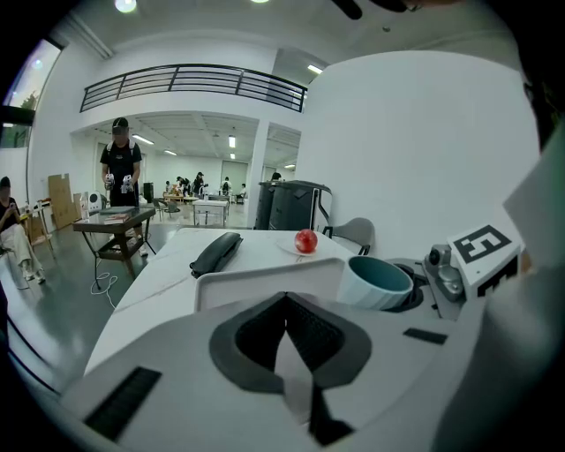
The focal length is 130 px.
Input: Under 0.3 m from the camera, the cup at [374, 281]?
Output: yes
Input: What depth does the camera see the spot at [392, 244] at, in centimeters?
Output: approx. 103.8 cm
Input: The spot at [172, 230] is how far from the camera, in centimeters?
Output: approx. 237.3 cm
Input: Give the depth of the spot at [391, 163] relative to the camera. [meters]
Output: approx. 1.019 m
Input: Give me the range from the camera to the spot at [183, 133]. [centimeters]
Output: approx. 304.5 cm
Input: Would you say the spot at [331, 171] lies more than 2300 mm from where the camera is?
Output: no
